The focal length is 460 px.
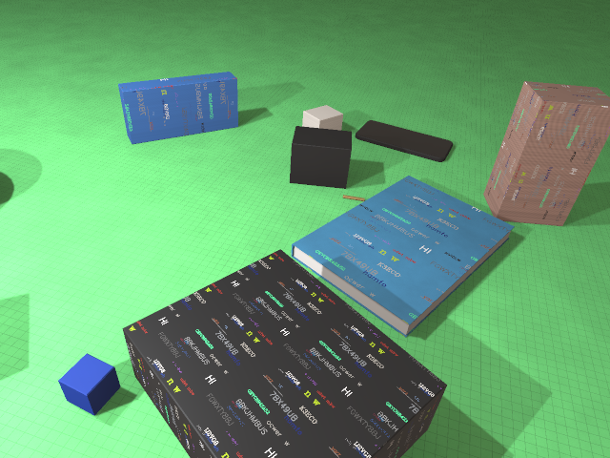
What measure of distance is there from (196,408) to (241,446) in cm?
4.1

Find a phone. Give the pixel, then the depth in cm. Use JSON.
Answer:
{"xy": [405, 140], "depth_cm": 78.8}

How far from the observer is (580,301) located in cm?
51.5

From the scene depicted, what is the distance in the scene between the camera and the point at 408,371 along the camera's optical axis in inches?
13.73

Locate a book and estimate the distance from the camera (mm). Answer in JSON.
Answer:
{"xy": [402, 251], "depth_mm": 533}

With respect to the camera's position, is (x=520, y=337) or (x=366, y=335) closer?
(x=366, y=335)

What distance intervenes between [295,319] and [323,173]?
0.315 meters

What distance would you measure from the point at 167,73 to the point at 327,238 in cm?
64.2

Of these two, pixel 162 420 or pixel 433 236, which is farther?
pixel 433 236

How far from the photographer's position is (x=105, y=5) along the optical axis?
1404 mm

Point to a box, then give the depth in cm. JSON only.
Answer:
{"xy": [547, 153], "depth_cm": 56.5}

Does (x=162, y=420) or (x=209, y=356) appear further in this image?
(x=162, y=420)

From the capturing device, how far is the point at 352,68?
1095 millimetres

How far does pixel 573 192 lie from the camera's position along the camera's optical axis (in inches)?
23.46

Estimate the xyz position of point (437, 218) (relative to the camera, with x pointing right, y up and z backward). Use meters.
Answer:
(0.171, 0.014, -0.591)

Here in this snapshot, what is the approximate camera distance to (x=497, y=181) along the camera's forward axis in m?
0.635

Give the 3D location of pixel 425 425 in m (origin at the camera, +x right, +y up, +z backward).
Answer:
(0.095, -0.155, -0.364)

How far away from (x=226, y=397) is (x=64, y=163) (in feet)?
1.655

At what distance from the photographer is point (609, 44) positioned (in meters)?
1.444

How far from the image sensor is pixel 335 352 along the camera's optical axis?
358mm
